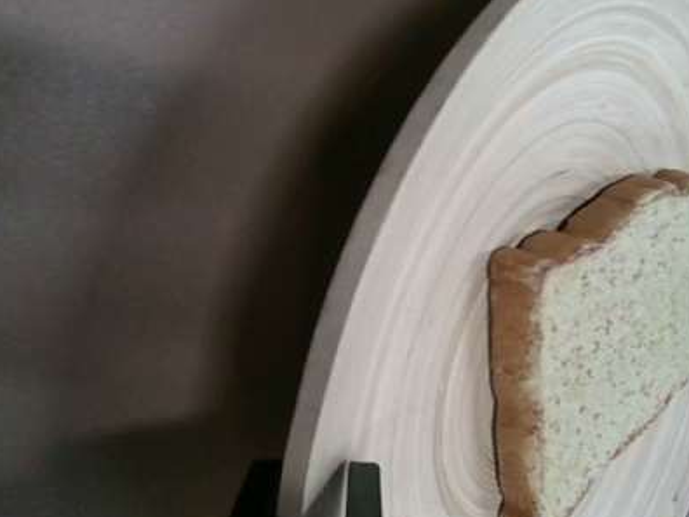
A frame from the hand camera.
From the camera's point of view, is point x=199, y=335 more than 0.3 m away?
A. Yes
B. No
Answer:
B
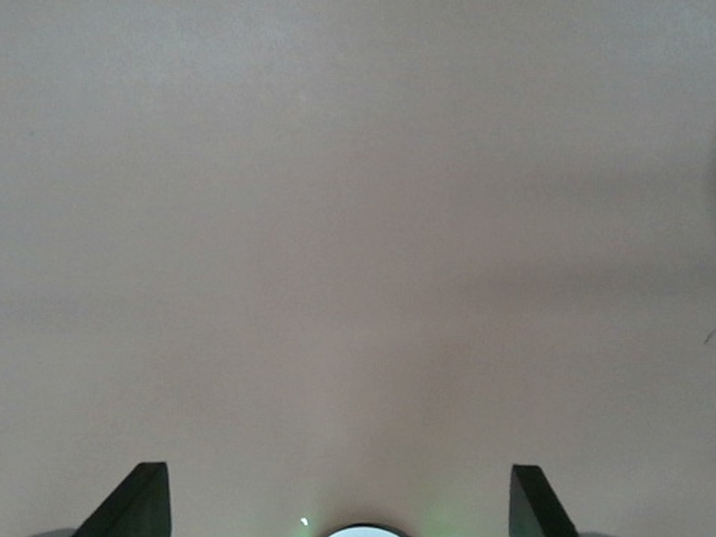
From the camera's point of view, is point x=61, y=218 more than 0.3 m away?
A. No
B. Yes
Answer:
B
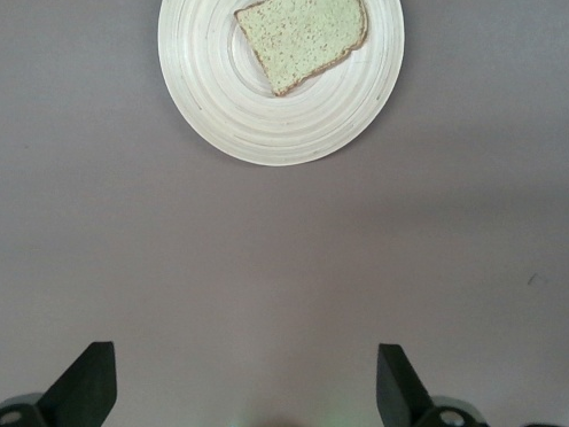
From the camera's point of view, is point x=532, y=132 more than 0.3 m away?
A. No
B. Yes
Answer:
B
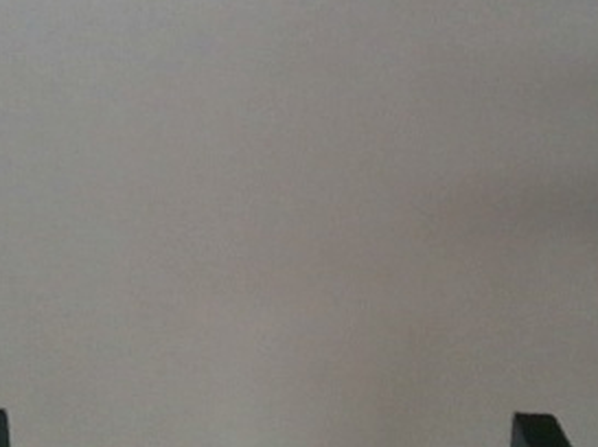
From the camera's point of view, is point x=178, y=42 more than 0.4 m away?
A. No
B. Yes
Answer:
B
